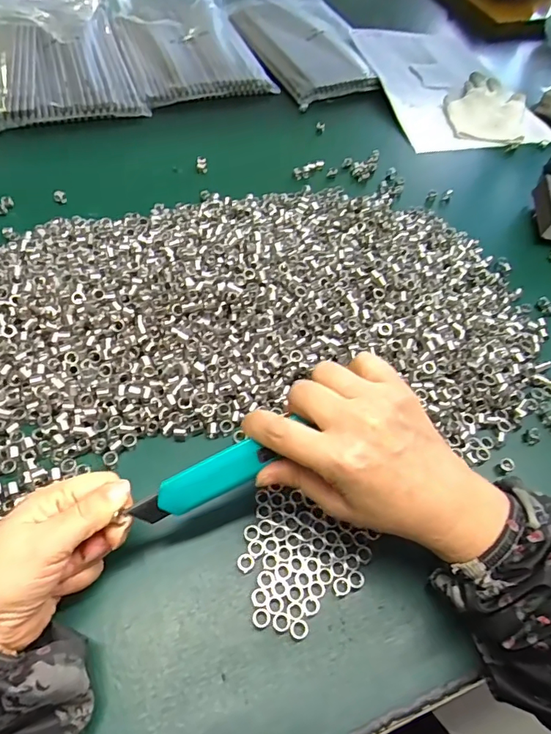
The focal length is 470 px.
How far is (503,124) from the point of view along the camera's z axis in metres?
0.638

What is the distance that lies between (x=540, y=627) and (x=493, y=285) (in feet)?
1.025

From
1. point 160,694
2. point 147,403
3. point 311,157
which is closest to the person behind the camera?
point 160,694

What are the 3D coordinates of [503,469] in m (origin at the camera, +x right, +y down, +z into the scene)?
(0.172, 0.077, 0.357)

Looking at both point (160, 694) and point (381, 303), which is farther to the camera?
point (381, 303)

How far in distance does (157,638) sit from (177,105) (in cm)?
61.9

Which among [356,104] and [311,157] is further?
[356,104]

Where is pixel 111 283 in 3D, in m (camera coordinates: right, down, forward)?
(-0.140, -0.071, 0.402)

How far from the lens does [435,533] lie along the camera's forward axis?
0.824 ft

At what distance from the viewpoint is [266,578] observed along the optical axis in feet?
0.978

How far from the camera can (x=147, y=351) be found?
1.253 ft

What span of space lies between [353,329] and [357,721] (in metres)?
0.269

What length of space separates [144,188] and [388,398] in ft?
1.347

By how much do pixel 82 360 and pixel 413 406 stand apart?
0.258 metres

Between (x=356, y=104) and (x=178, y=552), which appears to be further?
(x=356, y=104)

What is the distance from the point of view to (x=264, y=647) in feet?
0.927

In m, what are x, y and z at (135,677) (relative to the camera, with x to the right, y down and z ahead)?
(-0.080, 0.177, 0.269)

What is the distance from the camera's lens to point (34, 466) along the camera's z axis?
0.329m

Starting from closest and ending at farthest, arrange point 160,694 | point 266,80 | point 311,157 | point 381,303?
1. point 160,694
2. point 381,303
3. point 311,157
4. point 266,80

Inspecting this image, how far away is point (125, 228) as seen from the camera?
46.2cm

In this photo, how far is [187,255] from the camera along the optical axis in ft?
1.355

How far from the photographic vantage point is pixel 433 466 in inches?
10.18

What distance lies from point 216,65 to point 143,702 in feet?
2.371
